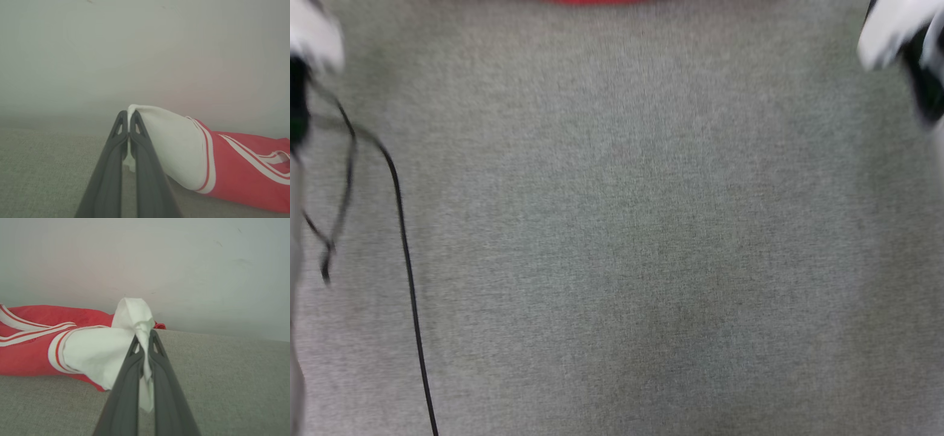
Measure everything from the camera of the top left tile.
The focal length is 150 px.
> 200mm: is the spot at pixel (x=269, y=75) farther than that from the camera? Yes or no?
yes
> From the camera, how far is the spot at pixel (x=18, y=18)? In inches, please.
8.7in
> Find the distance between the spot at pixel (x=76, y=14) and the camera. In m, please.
0.229m
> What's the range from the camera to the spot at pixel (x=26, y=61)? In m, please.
0.267m
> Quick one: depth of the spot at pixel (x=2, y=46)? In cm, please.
24.4cm
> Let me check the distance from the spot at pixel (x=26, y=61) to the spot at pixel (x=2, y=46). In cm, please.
4.8cm
